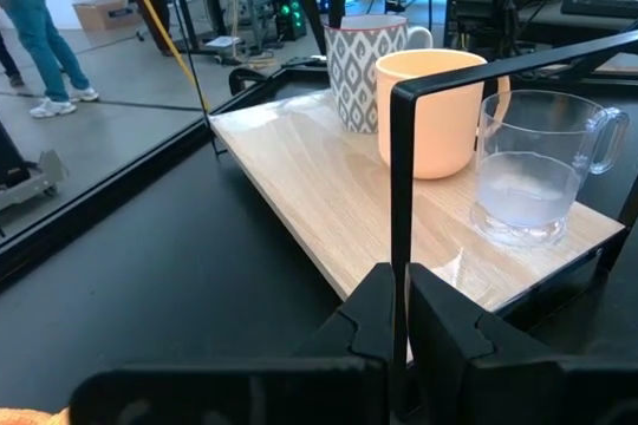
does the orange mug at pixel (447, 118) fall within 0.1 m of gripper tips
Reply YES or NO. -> NO.
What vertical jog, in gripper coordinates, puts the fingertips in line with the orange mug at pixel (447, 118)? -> Up: 0.026 m.
